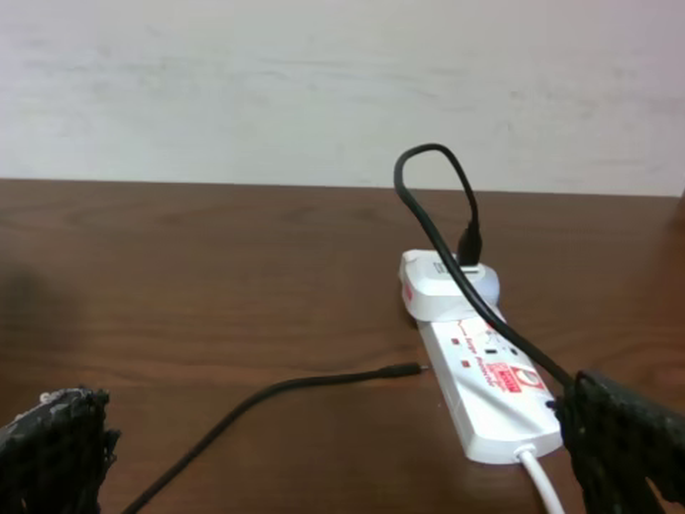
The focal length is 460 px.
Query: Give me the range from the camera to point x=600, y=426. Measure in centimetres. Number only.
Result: 8.6
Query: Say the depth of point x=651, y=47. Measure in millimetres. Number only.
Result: 563
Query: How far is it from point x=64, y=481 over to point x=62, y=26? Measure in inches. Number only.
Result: 22.2
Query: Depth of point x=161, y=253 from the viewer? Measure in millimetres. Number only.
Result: 446
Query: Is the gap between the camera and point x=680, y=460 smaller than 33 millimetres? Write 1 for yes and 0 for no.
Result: 0
